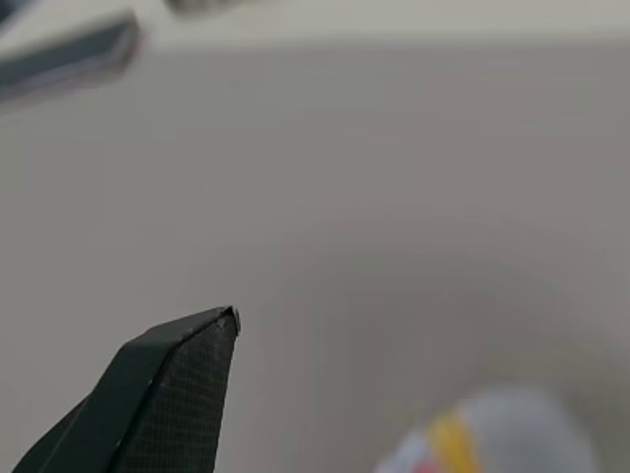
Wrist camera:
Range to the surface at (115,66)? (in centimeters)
51.9
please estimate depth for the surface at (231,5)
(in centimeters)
52.7
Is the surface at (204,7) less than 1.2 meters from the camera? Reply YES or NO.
YES
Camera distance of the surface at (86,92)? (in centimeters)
50.2
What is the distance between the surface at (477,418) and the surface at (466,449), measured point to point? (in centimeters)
1.0
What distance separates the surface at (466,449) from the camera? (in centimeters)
16.1
